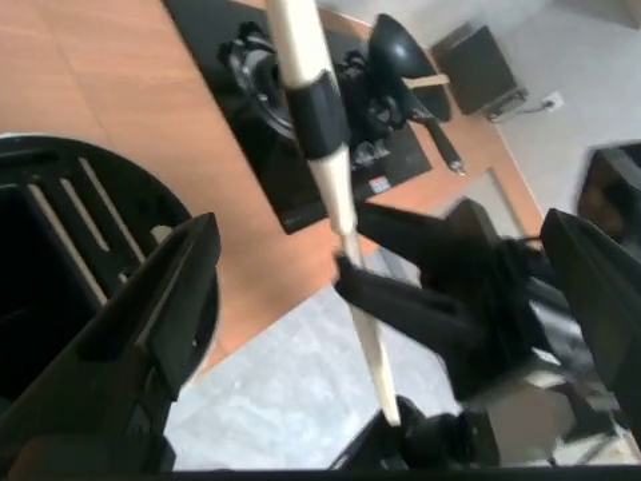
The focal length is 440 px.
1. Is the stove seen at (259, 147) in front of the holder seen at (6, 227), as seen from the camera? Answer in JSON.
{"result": false}
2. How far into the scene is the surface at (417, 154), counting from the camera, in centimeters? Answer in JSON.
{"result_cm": 109.5}
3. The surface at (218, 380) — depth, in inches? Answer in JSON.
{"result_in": 49.1}
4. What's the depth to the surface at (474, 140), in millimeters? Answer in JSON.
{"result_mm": 1554}
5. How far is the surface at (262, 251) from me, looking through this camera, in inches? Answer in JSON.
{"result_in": 22.9}
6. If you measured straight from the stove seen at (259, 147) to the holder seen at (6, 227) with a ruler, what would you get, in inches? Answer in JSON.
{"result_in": 19.3}
